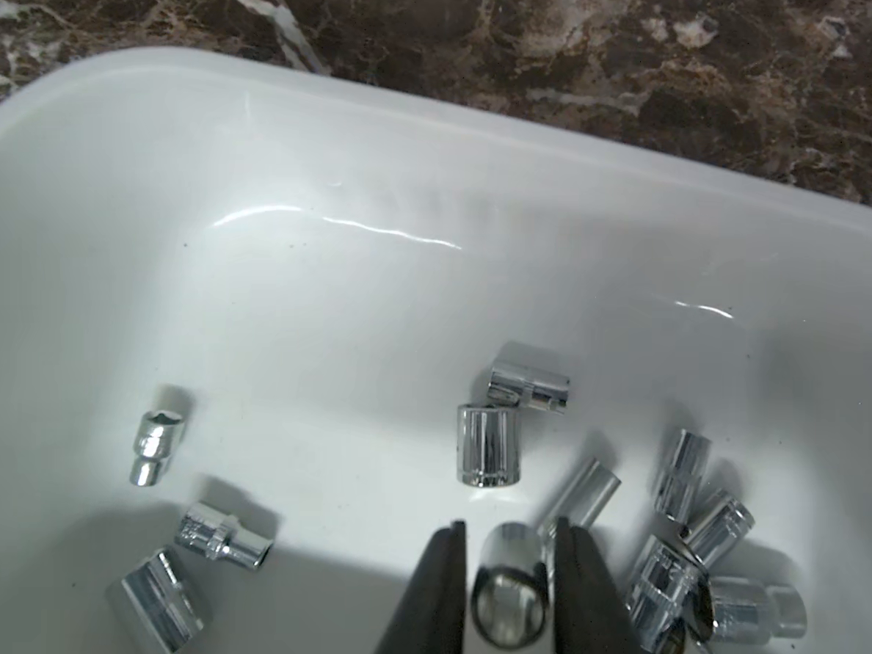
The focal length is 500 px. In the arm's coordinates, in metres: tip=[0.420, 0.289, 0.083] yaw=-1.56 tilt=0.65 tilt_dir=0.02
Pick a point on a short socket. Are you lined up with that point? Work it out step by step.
Short socket: at (489, 427)
Going straight down, the gripper lands at: (507, 543)
Gap right in the picture ≈ -0.006 m
Gap up in the picture ≈ 0.013 m
Picture right, in the arm's axes = (cos(yaw), sin(yaw)) = (cos(-1.56), sin(-1.56)) = (0.011, -1.000)
Picture up, in the arm's axes = (-sin(yaw), cos(yaw)) = (1.000, 0.011)
Move = gap right × picture right + gap up × picture up = -0.006 × (0.011, -1.000) + 0.013 × (1.000, 0.011) = (0.013, 0.006) m
New position = tip + move = (0.420, 0.289) + (0.013, 0.006) = (0.433, 0.295) m
Distance to move = √(0.013² + 0.006²) = 0.014 m
Lined up (within 0.02 m)? 0.014 < 0.02, so yes
